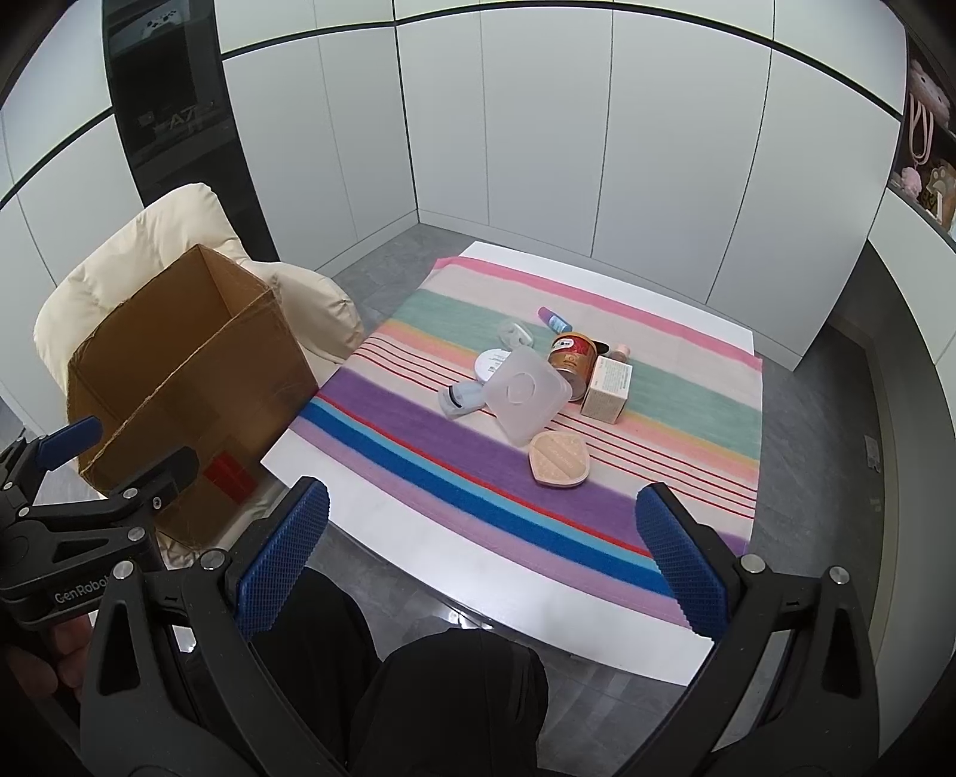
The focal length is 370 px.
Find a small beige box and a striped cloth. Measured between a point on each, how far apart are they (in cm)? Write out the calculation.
Small beige box: at (609, 387), depth ≈ 37.9 cm
Striped cloth: at (688, 424), depth ≈ 39.8 cm
Difference in the image plane ≈ 12.7 cm
Depth difference = 39.8 − 37.9 = 1.9 cm
Straight-line distance = √(difference in the image plane² + depth difference²) = √(12.7² + 1.9²) = 12.8 cm
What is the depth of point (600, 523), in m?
0.332
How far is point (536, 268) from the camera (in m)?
0.613
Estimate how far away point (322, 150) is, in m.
1.096
